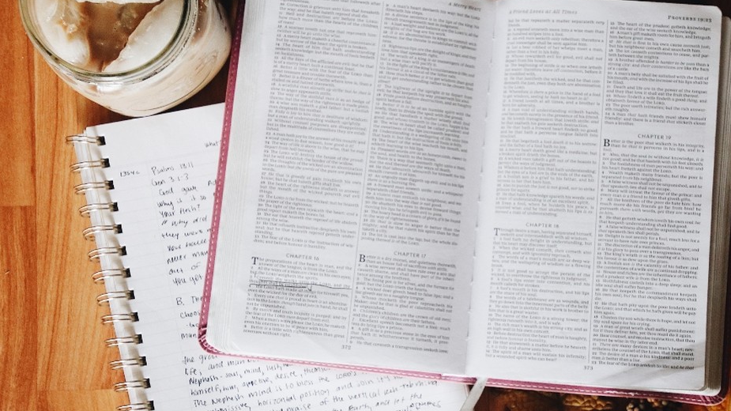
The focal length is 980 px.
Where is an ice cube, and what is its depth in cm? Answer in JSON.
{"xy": [149, 35], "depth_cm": 47.8}
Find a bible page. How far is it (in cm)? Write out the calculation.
Position in the image: (597, 194)
Opposite edges: (585, 382), (612, 1)
Size in the image = sqrt((612 - 585)^2 + (382 - 1)^2) = 382 px
Actual size: about 20.0 cm
Depth = focal length * actual size / size in the image = 980 * 20.0 / 382 = 51.3 cm
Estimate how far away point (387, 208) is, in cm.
51.2
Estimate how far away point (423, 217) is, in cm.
51.1
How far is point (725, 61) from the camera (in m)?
0.514
